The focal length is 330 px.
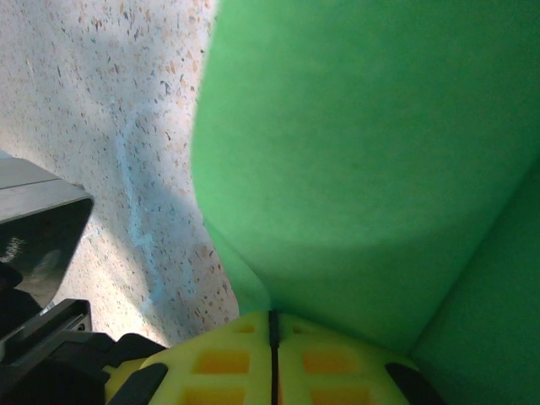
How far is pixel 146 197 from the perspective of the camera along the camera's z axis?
134 mm

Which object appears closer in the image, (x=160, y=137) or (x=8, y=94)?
(x=160, y=137)

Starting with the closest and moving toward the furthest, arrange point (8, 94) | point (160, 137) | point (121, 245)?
1. point (160, 137)
2. point (121, 245)
3. point (8, 94)

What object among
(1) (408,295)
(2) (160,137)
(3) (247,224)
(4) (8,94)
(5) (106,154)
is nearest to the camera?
(1) (408,295)

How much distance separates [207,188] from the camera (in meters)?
0.097

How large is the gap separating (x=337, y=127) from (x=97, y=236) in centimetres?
18.9

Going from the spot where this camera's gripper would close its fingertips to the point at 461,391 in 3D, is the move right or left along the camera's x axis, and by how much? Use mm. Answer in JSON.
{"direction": "right", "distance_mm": 33}

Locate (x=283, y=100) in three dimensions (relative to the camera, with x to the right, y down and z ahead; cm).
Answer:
(0.2, -2.1, 6.6)

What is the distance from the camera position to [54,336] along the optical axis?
0.413 feet

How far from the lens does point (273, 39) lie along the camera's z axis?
64 millimetres

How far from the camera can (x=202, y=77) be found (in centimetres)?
8.7

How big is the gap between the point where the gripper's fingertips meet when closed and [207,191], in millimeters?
44

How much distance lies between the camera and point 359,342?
0.071 metres

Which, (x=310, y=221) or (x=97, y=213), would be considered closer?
(x=310, y=221)

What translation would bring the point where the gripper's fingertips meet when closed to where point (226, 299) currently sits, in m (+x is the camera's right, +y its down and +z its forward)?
(-0.016, -0.003, 0.018)

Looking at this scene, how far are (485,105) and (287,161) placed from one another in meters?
0.036

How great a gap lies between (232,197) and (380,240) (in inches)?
1.61

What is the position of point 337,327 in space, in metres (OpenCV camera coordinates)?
(0.015, 0.028, 0.077)

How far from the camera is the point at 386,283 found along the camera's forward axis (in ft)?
0.211

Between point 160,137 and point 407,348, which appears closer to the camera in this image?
point 407,348

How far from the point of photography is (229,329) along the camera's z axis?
77 mm

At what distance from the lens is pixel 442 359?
0.061 metres

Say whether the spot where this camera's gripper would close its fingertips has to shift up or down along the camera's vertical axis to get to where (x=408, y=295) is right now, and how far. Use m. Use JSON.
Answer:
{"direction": "up", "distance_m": 0.017}

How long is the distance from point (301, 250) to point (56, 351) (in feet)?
0.314

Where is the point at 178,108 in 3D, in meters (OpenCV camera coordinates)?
(-0.028, -0.030, 0.100)

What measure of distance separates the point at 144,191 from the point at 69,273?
23.4cm

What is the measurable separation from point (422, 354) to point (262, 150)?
0.174ft
